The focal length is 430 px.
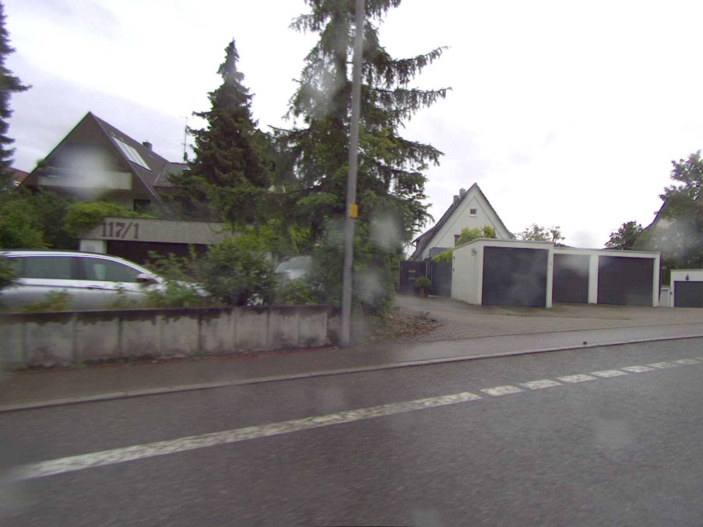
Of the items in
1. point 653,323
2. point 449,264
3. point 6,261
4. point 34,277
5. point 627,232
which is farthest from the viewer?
point 627,232

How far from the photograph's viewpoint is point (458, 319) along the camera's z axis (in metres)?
9.95

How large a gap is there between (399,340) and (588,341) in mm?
3650

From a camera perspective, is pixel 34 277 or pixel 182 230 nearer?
pixel 34 277

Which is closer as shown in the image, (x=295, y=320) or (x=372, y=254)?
(x=295, y=320)

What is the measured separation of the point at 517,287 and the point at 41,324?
51.4ft

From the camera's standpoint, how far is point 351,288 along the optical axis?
778 cm

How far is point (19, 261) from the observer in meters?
6.03

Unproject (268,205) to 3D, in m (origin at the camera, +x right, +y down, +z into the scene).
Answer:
(-1.81, -1.22, 9.60)

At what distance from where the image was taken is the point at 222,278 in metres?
6.58

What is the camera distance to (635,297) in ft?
63.8

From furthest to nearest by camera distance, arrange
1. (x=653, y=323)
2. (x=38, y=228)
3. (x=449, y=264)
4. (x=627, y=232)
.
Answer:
(x=627, y=232) → (x=449, y=264) → (x=38, y=228) → (x=653, y=323)

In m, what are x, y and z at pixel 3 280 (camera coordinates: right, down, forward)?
(-4.49, 0.21, 5.80)

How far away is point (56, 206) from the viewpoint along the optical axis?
1644 centimetres

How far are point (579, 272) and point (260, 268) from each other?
17501mm

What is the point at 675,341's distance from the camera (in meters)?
8.39

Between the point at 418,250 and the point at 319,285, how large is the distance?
89.8 ft

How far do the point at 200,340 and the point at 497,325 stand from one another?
628 centimetres

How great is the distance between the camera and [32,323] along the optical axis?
542 centimetres

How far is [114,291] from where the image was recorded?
23.2 ft

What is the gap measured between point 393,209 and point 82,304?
18.6 feet

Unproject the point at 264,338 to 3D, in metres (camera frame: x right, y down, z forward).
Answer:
(-1.34, 1.12, 6.75)

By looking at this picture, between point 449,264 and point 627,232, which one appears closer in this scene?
point 449,264
